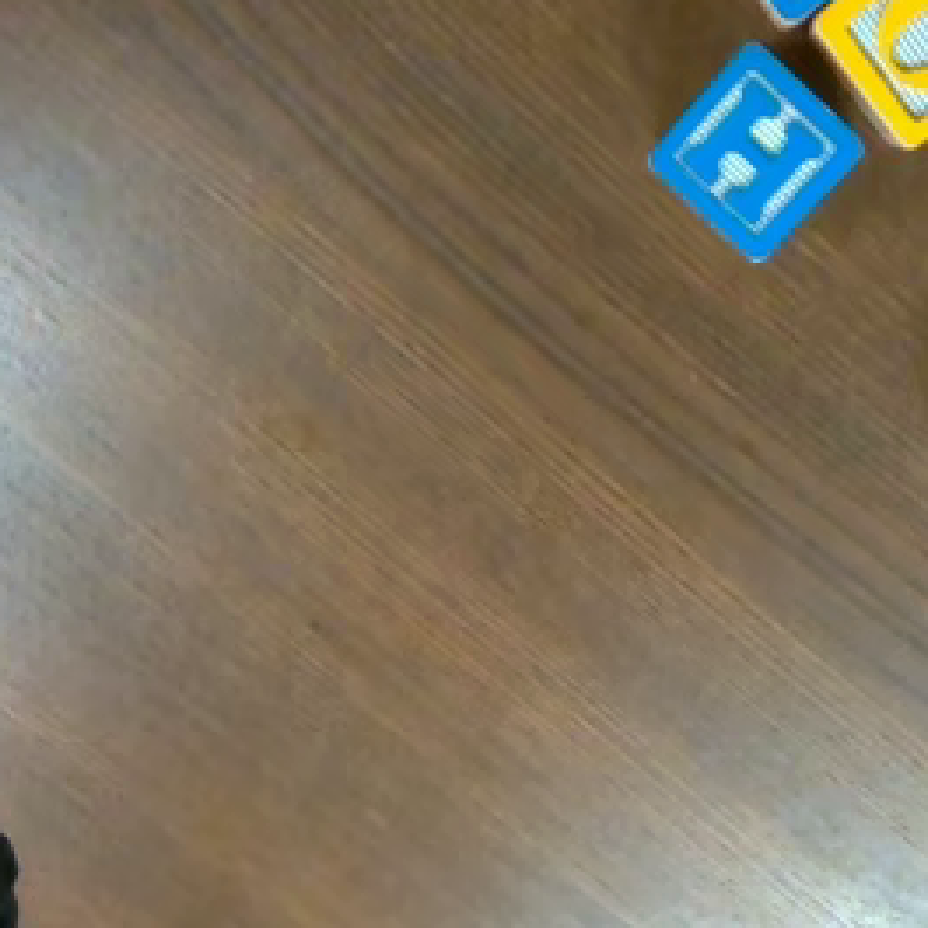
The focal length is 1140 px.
Does the blue-faced wooden letter cube @ [754, 155] fit in 5 cm of space side to side? Return JSON. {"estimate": true}
